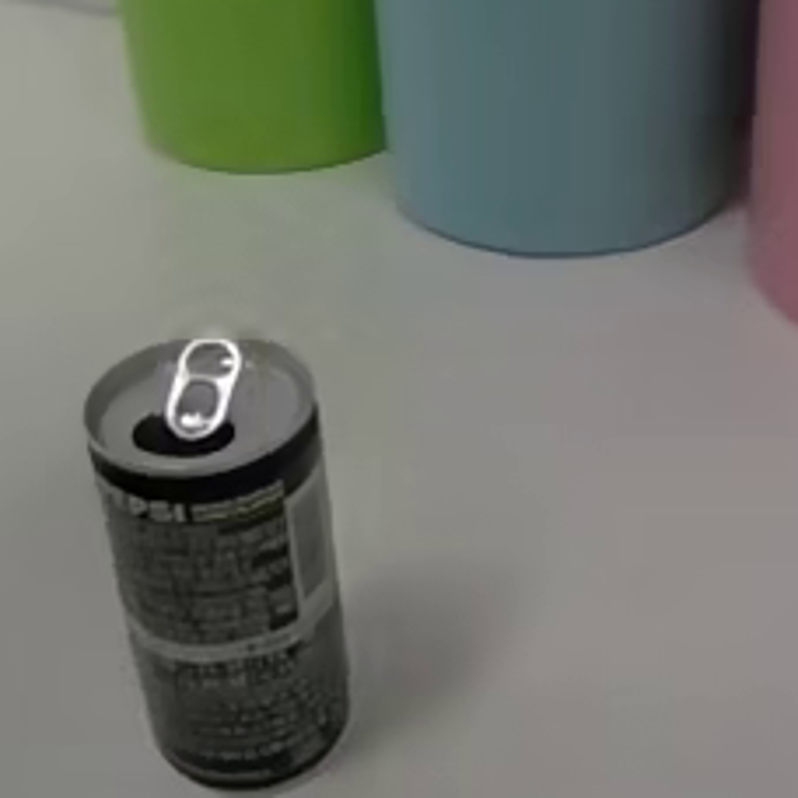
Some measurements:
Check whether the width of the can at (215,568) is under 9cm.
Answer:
yes
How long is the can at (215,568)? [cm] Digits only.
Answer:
11.3
